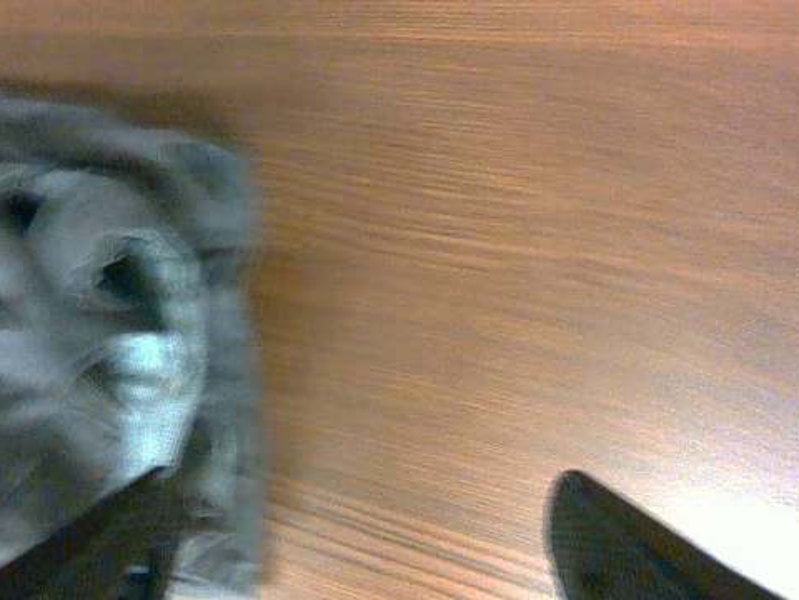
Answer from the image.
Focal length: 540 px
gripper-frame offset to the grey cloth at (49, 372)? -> In the end effector's own frame, reaching the grey cloth at (49, 372) takes a move of 155 millimetres left, 71 millimetres down and 150 millimetres forward.
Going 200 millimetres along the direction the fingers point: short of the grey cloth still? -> nope
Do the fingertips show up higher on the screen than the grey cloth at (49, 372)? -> Nope.
